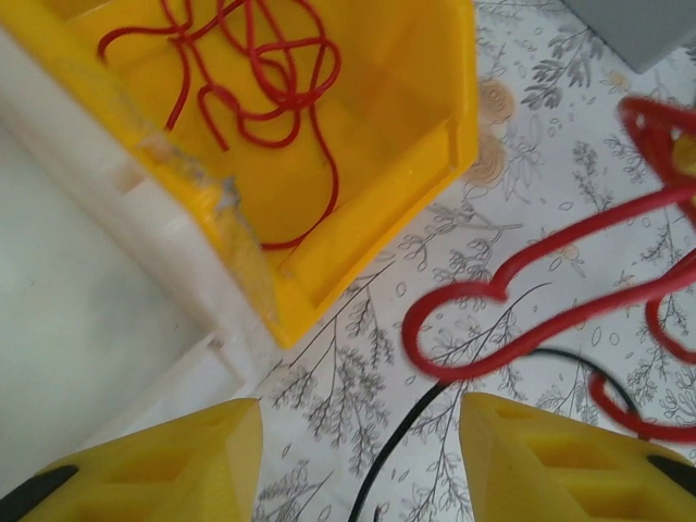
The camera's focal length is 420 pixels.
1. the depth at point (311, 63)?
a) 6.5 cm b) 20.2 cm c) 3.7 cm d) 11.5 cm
b)
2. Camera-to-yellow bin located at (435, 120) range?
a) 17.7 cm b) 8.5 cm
a)
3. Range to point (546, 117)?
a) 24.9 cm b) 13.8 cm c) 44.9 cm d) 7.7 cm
a)
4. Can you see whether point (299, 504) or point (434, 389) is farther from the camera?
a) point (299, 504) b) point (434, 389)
b)
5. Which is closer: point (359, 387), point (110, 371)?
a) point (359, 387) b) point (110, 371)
b)
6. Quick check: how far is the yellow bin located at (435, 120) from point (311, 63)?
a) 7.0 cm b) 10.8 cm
a)
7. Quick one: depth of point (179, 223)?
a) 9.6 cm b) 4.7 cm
a)
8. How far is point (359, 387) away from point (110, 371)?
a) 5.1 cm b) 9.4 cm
b)
